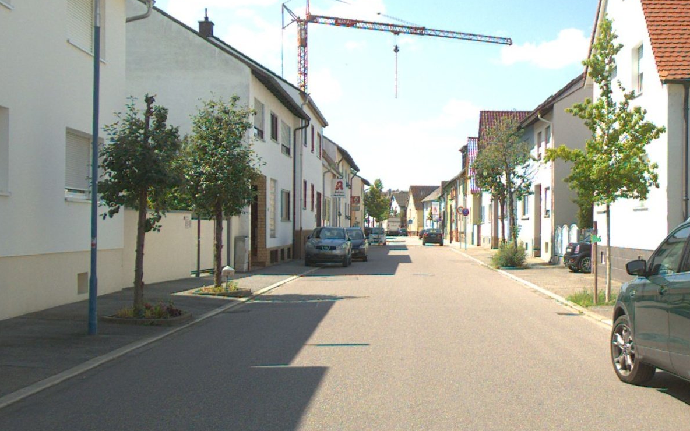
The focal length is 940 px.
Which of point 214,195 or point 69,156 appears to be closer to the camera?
point 69,156

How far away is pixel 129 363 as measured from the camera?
37.0 ft

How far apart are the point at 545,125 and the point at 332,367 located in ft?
116

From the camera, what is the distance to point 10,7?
15061mm

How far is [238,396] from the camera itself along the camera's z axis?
28.9ft

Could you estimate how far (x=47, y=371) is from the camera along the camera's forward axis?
1042 centimetres

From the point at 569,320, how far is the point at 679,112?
7054 millimetres

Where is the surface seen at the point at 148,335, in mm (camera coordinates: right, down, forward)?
(-2847, 1662, 13910)

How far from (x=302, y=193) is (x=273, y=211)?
252 inches

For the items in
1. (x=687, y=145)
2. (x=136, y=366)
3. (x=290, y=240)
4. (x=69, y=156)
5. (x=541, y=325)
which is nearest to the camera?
(x=136, y=366)

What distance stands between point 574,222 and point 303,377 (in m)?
33.2

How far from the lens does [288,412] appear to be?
26.4 feet

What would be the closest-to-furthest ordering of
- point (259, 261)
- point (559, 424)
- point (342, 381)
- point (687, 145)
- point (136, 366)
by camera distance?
point (559, 424) < point (342, 381) < point (136, 366) < point (687, 145) < point (259, 261)

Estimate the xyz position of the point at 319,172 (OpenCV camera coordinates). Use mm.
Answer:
(-1476, -2360, 54737)

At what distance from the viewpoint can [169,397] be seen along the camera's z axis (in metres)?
8.88

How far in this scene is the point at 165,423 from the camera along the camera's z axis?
7593 mm

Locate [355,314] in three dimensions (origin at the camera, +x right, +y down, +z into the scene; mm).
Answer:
(195, 1703, 16900)

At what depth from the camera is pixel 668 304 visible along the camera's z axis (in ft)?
26.9

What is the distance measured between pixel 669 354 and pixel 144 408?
470cm

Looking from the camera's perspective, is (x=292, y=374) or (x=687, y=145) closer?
(x=292, y=374)

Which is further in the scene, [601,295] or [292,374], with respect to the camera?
[601,295]

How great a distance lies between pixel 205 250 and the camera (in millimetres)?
28799

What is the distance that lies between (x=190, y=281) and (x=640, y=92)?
12.9 m
